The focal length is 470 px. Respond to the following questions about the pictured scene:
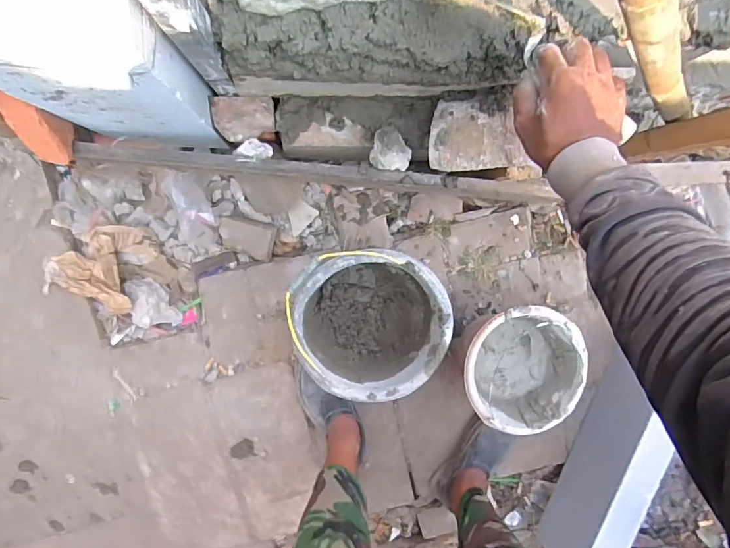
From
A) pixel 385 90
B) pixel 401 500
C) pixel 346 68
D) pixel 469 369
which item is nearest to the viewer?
pixel 346 68

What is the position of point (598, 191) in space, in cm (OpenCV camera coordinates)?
(21.1, -7.5, 42.4)

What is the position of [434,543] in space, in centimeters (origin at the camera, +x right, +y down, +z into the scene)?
(17.2, 67.1, 115.1)

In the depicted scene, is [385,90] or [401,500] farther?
[401,500]

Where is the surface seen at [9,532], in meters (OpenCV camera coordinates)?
(-0.773, 0.562, 1.003)

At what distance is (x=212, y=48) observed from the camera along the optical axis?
53.9 cm

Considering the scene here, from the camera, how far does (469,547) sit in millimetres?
856

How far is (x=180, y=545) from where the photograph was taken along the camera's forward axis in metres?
1.062

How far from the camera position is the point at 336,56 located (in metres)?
0.568

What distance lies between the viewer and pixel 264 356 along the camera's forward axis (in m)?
1.022

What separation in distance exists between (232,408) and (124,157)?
0.570m

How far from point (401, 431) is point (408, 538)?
0.307 metres

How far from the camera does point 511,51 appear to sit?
0.579 m

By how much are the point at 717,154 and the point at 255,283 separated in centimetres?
101.6

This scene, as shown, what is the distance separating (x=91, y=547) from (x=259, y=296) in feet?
2.259

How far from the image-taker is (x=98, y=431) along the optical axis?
101.7 centimetres

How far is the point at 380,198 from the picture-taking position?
39.91 inches

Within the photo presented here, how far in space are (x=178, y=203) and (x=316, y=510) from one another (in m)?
0.585

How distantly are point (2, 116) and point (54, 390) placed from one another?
61.5cm

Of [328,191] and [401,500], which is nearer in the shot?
[328,191]

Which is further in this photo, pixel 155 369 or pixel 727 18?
pixel 155 369

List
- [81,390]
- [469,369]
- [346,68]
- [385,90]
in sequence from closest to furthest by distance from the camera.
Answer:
[346,68] < [385,90] < [469,369] < [81,390]

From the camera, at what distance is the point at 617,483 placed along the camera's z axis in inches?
38.62
